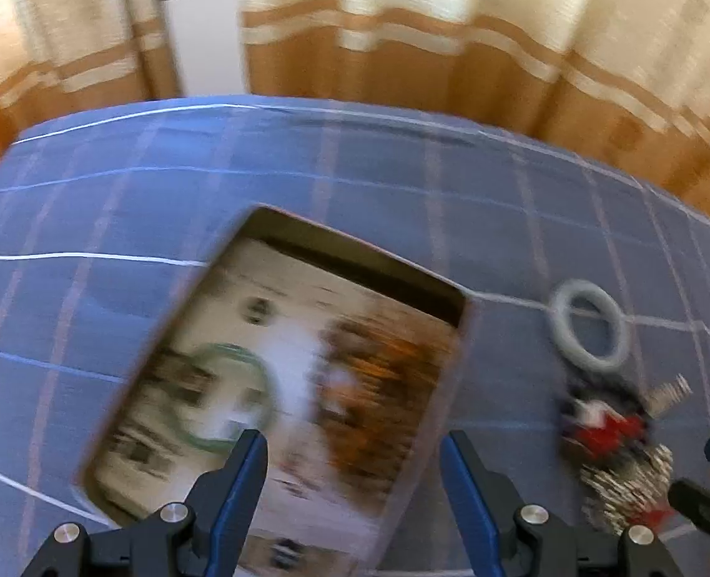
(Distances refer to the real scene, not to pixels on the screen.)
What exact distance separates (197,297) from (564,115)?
0.744 metres

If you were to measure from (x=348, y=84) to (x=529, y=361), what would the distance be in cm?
54.6

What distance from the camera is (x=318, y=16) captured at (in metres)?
0.566

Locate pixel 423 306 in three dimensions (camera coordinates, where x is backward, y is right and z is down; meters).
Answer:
(-0.234, 0.042, 0.010)

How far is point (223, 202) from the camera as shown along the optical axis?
11.10 inches

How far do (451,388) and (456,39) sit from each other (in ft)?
1.891

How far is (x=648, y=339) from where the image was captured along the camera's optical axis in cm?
25.7

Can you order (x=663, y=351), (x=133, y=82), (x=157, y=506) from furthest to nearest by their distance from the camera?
1. (x=133, y=82)
2. (x=663, y=351)
3. (x=157, y=506)

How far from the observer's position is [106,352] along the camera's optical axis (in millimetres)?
216

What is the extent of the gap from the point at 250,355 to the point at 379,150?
206 millimetres

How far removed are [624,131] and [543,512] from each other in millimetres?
824

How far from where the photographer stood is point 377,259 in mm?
222

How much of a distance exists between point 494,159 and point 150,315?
31.7 cm

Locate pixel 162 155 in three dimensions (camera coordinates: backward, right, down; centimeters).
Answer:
(-30.6, -17.3, -12.7)

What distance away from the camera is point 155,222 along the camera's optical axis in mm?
269

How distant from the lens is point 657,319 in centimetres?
26.8

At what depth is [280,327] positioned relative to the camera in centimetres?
23.6

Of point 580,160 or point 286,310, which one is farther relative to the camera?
point 580,160

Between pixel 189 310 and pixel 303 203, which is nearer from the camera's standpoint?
pixel 189 310

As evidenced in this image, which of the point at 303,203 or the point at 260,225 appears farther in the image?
the point at 303,203

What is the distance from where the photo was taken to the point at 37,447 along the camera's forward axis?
0.176 metres

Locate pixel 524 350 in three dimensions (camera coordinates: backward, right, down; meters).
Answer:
(-0.244, 0.117, 0.040)

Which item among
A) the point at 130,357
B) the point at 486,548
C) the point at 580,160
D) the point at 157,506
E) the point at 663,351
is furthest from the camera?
the point at 580,160
